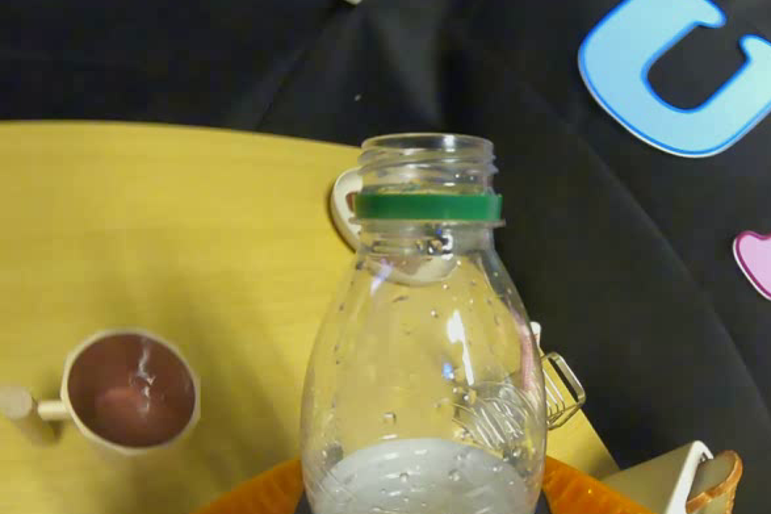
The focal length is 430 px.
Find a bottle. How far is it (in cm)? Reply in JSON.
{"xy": [423, 387], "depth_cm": 8.7}
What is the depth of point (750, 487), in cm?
44.6
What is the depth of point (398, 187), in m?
0.087
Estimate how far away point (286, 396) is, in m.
0.359
